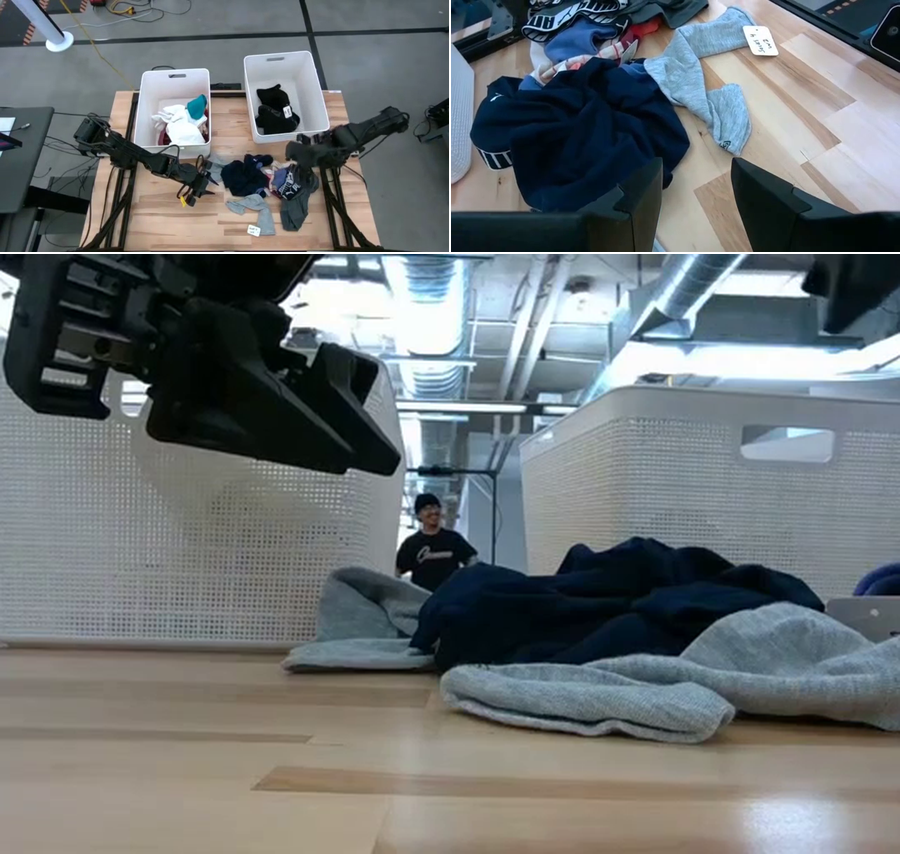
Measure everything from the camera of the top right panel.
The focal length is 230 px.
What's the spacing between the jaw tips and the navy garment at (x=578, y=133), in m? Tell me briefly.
Right now, the navy garment at (x=578, y=133) is 0.134 m from the gripper tips.

